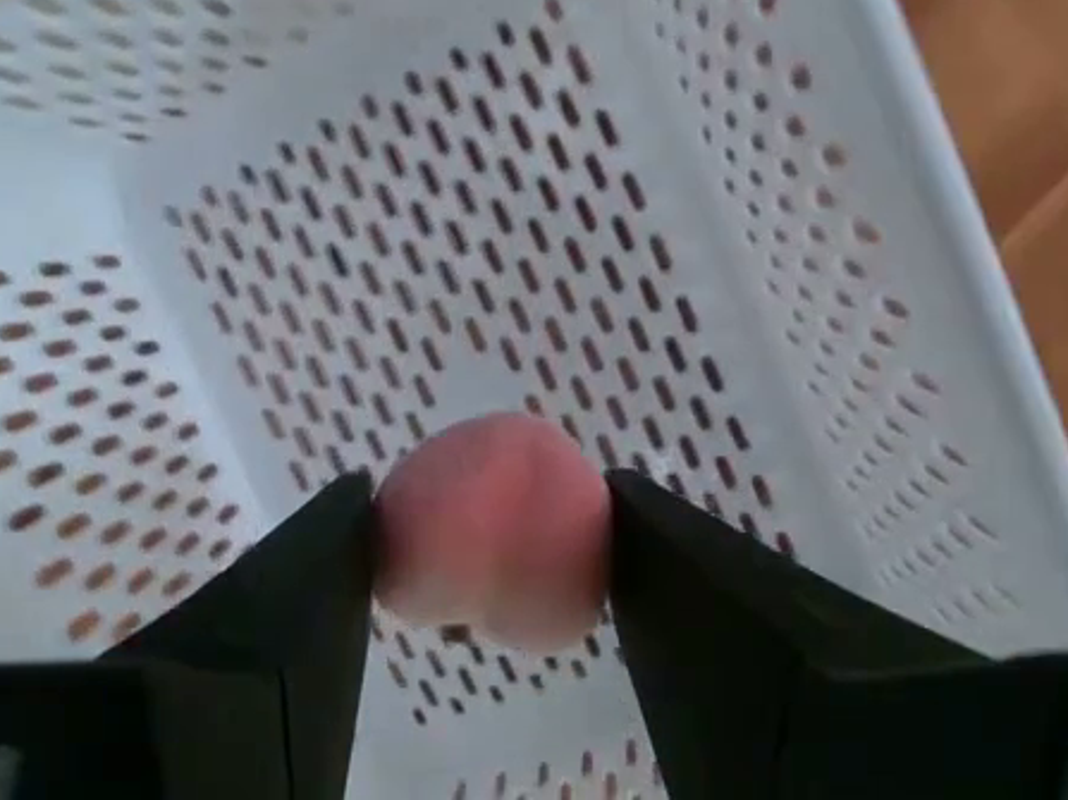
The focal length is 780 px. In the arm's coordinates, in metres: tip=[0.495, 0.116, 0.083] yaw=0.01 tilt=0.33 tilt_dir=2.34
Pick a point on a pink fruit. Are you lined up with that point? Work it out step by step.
Pink fruit: at (495, 497)
Going straight down, the gripper lands at: (498, 503)
Offset right in the image ≈ 0.001 m
Offset up in the image ≈ 0.005 m
Image right, in the arm's axes = (cos(yaw), sin(yaw)) = (cos(0.01), sin(0.01)) = (1.000, 0.010)
Image up, in the arm's axes = (-sin(yaw), cos(yaw)) = (-0.010, 1.000)
Move = offset right × image right + offset up × image up = 0.001 × (1.000, 0.010) + 0.005 × (-0.010, 1.000) = (0.001, 0.005) m
Target = tip + move = (0.495, 0.116) + (0.001, 0.005) = (0.496, 0.121) m
Distance to move = √(0.001² + 0.005²) = 0.005 m
Lined up (within 0.02 m)? 0.005 < 0.02, so yes
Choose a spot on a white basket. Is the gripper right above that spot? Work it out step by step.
White basket: at (225, 213)
Going straight down, the gripper lands at: (498, 503)
Offset right in the image ≈ -0.075 m
Offset up in the image ≈ 0.047 m
Image right, in the arm's axes = (cos(yaw), sin(yaw)) = (cos(0.01), sin(0.01)) = (1.000, 0.010)
Image up, in the arm's axes = (-sin(yaw), cos(yaw)) = (-0.010, 1.000)
Move = offset right × image right + offset up × image up = -0.075 × (1.000, 0.010) + 0.047 × (-0.010, 1.000) = (-0.075, 0.046) m
Target = tip + move = (0.495, 0.116) + (-0.075, 0.046) = (0.420, 0.162) m
Distance to move = √((-0.075)² + 0.046²) = 0.088 m
Lined up (within 0.02 m)? 0.088 ≥ 0.02, so no
